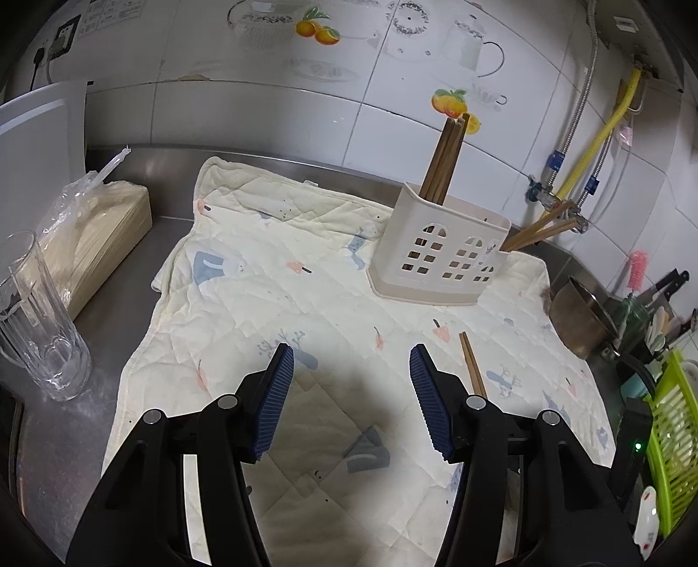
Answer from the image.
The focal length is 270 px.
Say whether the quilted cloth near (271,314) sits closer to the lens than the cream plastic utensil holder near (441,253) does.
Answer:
yes
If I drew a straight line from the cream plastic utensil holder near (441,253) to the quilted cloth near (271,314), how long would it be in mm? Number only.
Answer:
213
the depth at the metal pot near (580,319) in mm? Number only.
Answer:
366
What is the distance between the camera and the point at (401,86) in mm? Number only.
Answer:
316
